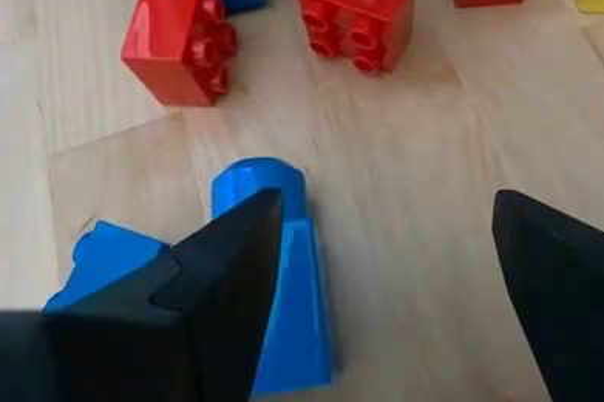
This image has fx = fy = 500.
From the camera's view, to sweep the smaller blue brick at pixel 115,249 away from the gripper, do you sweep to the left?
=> Yes.
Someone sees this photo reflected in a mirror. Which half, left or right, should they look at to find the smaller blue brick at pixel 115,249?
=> Right.
